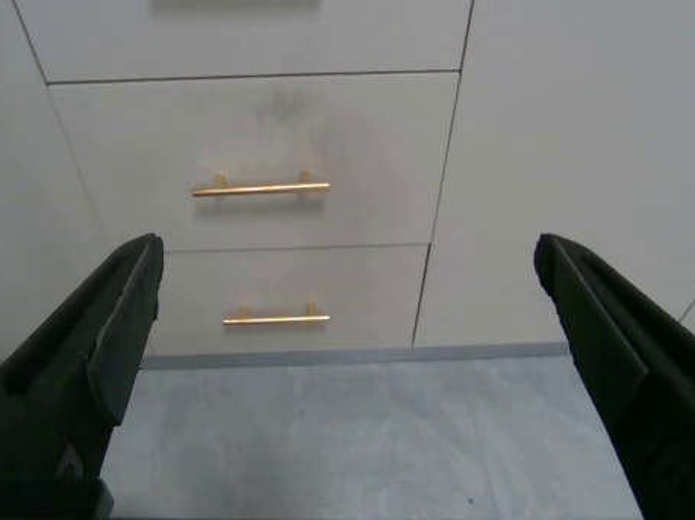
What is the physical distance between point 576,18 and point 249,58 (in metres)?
0.314

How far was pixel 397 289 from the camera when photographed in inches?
29.12

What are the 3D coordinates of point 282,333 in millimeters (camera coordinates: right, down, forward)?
(-107, 119, 802)

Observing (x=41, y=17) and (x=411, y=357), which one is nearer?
(x=41, y=17)

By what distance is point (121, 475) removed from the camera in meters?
0.677

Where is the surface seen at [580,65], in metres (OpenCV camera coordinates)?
(0.236, -0.198, 0.517)

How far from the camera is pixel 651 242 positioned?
0.723 meters

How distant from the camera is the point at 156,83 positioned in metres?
0.481

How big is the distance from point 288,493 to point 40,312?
44.7 centimetres

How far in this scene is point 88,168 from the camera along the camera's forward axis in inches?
21.40

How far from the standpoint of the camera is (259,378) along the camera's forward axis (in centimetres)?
79.2

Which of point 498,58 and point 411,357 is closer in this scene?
point 498,58

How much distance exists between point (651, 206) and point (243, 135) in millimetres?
532

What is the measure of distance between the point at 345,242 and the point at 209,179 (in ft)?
0.645

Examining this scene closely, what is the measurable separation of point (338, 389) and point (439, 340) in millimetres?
192

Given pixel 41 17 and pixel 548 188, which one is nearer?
pixel 41 17

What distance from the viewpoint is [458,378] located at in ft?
2.627

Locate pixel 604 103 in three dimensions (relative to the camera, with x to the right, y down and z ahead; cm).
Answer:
(27.7, -17.0, 55.1)

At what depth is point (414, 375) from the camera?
0.802 m

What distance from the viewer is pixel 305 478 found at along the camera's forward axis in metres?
0.677

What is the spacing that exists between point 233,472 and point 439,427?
11.95 inches
